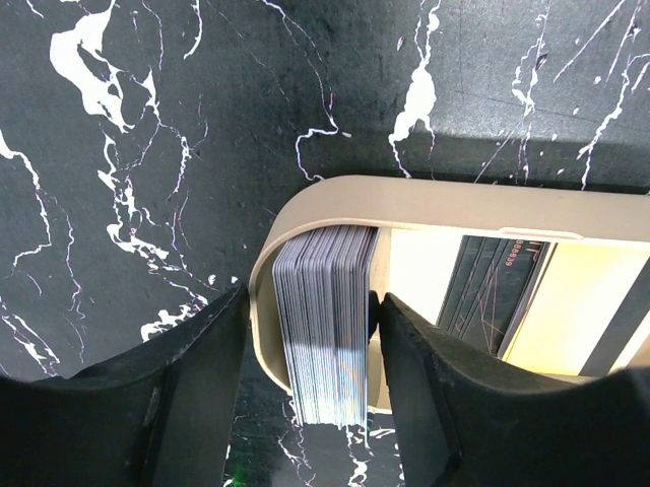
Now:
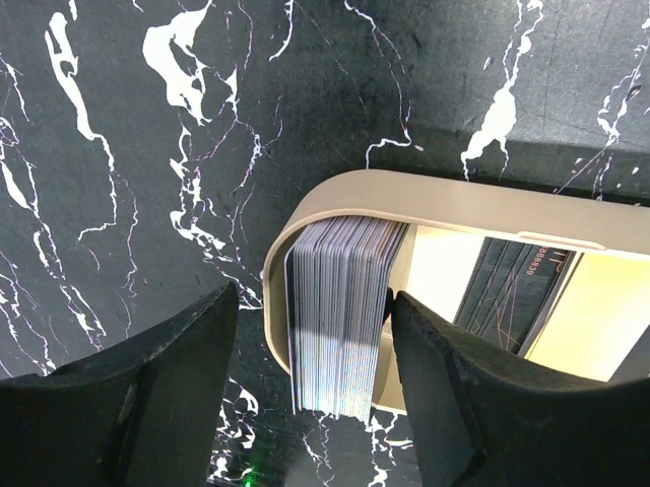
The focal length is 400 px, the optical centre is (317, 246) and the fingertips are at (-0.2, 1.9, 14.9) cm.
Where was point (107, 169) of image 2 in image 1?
[32, 188]
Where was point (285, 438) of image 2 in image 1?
[260, 444]
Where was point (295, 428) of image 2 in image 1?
[268, 432]
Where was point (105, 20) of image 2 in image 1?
[4, 30]
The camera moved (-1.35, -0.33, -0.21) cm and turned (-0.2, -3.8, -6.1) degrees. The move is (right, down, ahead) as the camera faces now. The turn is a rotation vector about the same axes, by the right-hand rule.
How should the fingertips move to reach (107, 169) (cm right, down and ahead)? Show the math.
Match in image 1: (32, 188)
Lens distortion: small
Corrected for the turn = (32, 188) rotated by (0.2, 3.8, 6.1) degrees = (77, 162)
Parallax in x = 77 − 107 = -30 px
Pixels from centre = 77 − 317 = -240 px
Depth = (focal length × move right − pixels from centre × move ahead) ÷ parallax = (400 × (-1.35) − (-240) × (-0.21)) ÷ (-30) = (-540 − 50.4) ÷ (-30) = -590.4 ÷ (-30) = 19.7 cm
Right of the camera ≈ -10.5 cm
Down from the camera ≈ -3.8 cm
From the fingertips = (right, down, depth) − fingertips = (-10.5, -3.8, 19.7) − (-0.2, 1.9, 14.9) = (-10.3, -5.7, 4.8) cm
If I closed now, would that point be between the fingertips? no
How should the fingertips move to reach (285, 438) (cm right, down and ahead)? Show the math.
Match in image 1: (260, 444)
Lens distortion: small
Corrected for the turn = (260, 444) rotated by (0.2, 3.8, 6.1) degrees = (267, 435)
Parallax in x = 267 − 285 = -18 px
Pixels from centre = 267 − 317 = -50 px
Depth = (focal length × move right − pixels from centre × move ahead) ÷ parallax = (400 × (-1.35) − (-50) × (-0.21)) ÷ (-18) = (-540 − 10.5) ÷ (-18) = -550.5 ÷ (-18) = 30.6 cm
Right of the camera ≈ -2.5 cm
Down from the camera ≈ 14.9 cm
From the fingertips = (right, down, depth) − fingertips = (-2.5, 14.9, 30.6) − (-0.2, 1.9, 14.9) = (-2.3, 13.0, 15.7) cm
If I closed now, would that point be between the fingertips? no
